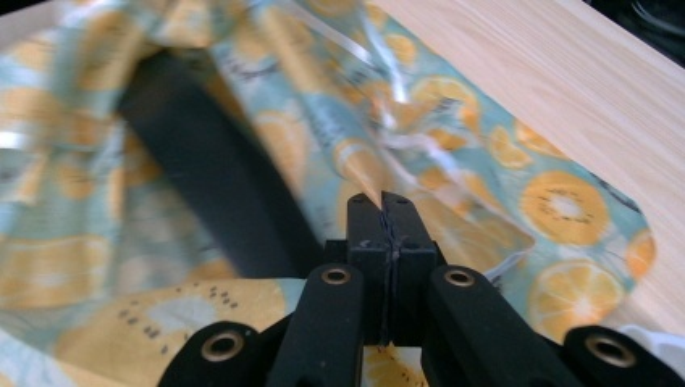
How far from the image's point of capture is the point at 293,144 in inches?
6.66

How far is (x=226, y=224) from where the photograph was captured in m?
0.177

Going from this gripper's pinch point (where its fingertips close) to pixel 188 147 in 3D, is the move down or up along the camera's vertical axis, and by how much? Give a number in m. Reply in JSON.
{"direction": "up", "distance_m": 0.034}

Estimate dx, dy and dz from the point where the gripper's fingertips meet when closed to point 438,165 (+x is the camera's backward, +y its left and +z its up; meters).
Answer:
(-0.108, -0.052, 0.027)

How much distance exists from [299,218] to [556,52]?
0.834ft

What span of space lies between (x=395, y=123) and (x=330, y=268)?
18.0 centimetres

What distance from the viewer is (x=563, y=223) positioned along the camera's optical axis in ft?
0.640

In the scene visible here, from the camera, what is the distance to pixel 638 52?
0.899 feet

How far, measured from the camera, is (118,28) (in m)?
0.192

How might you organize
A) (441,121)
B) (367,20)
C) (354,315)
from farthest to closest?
1. (367,20)
2. (441,121)
3. (354,315)

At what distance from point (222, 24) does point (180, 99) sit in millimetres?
49

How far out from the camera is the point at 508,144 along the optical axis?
22.6 cm

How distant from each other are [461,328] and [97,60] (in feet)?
0.747

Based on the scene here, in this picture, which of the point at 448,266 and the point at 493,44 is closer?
the point at 448,266

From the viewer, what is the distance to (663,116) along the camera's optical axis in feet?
0.806

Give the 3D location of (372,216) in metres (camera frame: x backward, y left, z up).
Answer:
(-0.094, -0.008, -0.006)

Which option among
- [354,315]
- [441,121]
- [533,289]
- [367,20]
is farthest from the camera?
[367,20]

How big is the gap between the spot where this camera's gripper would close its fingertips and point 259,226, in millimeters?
78

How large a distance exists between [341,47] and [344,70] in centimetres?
2.2

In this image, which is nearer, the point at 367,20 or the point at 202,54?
the point at 202,54

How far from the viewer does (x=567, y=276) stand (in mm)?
180

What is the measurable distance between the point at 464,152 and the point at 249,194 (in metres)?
0.136

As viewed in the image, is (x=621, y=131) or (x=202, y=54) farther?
(x=621, y=131)

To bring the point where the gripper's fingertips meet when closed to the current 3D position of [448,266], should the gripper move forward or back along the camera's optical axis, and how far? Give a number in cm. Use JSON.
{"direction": "back", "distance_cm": 3.7}

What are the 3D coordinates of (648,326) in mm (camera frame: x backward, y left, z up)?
(-184, -162, -70)

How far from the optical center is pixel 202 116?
0.648 ft

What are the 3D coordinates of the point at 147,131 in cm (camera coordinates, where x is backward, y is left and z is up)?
(-19.6, 10.9, 3.6)
